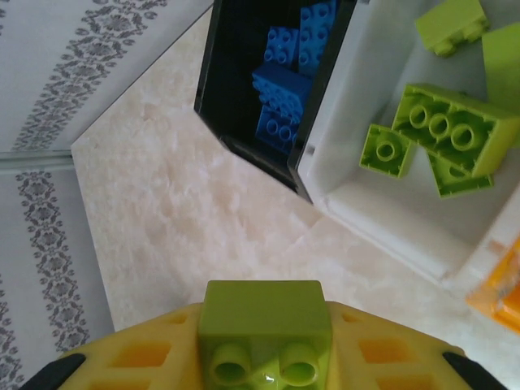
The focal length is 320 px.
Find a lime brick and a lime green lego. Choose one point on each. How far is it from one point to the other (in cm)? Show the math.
Lime brick: at (466, 132), depth ≈ 17.6 cm
Lime green lego: at (266, 331), depth ≈ 7.5 cm
Difference across the image ≈ 13.3 cm
Depth difference = 17.6 − 7.5 = 10.1 cm
Distance = √(difference across the image² + depth difference²) = √(13.3² + 10.1²) = 16.7 cm
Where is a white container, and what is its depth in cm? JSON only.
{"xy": [432, 233], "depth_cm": 22.7}
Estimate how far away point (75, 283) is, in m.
0.751
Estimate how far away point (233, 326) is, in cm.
7.6
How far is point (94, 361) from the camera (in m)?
0.061
